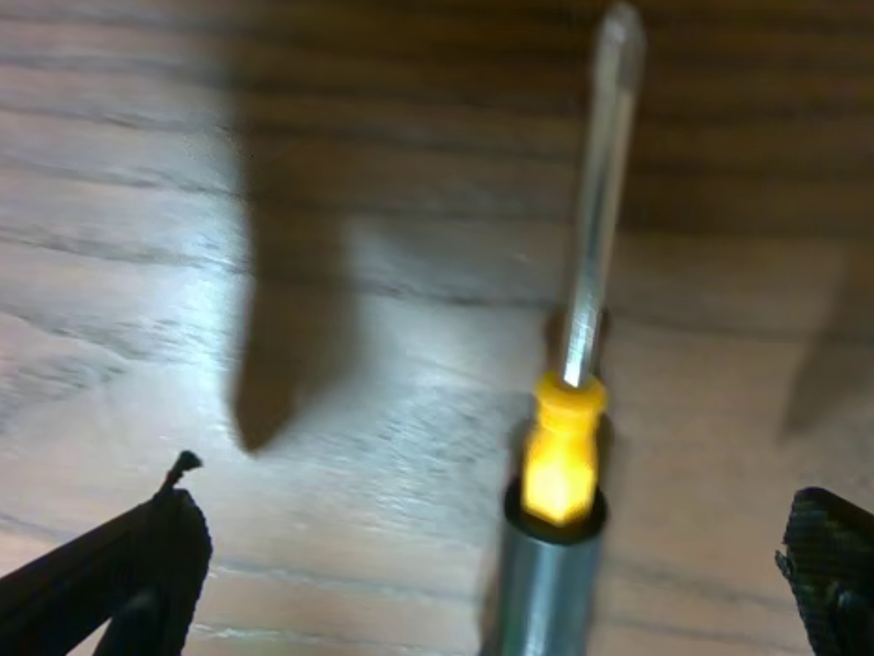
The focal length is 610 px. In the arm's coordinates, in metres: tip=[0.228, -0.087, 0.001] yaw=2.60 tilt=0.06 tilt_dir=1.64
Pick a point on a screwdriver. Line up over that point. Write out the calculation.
Screwdriver: pixel (556, 505)
Going straight down, the gripper lands at: (487, 499)
Error right in the image ≈ 0.010 m
Error up in the image ≈ 0.004 m
Image right, in the arm's axes = (cos(yaw), sin(yaw)) = (cos(2.60), sin(2.60)) = (-0.857, 0.516)
Image up, in the arm's axes = (-sin(yaw), cos(yaw)) = (-0.516, -0.857)
Move = error right × image right + error up × image up = 0.010 × (-0.857, 0.516) + 0.004 × (-0.516, -0.857) = (-0.011, 0.002) m
New position = tip + move = (0.228, -0.087) + (-0.011, 0.002) = (0.217, -0.085) m
Distance to move = √((-0.011)² + 0.002²) = 0.011 m
Already lined up (within 0.02 m)? 0.011 < 0.02, so yes
